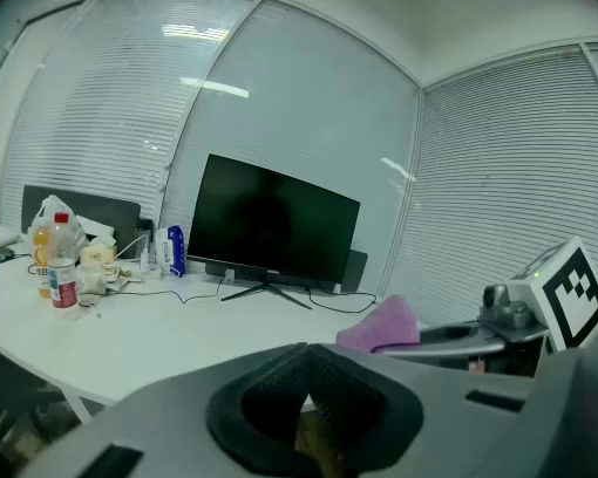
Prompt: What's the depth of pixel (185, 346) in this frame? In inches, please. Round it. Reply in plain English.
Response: Depth: 12in.

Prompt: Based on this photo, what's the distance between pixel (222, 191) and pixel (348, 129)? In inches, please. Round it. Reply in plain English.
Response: Close to 30in.

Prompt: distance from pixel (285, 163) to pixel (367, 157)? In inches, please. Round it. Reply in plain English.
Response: My estimate is 19in.

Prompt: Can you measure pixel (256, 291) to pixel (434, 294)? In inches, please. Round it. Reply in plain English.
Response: About 36in.

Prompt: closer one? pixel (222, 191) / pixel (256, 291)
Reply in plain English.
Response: Pixel (222, 191), by the look of it.

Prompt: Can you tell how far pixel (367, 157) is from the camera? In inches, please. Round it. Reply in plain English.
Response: 38in.

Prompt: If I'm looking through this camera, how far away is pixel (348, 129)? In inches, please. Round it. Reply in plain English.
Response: It's roughly 35in from the lens.

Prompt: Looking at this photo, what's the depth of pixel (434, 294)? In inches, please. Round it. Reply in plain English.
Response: 31in, roughly.

